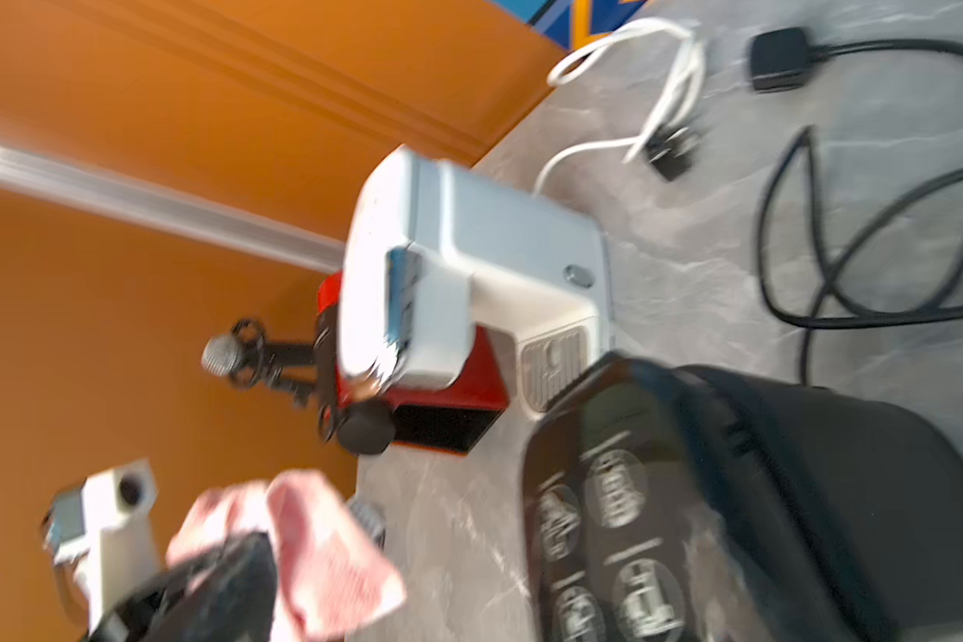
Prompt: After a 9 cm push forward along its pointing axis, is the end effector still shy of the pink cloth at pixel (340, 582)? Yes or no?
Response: yes

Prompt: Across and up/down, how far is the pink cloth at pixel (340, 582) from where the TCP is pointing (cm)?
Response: 8.7 cm left, 21.2 cm down

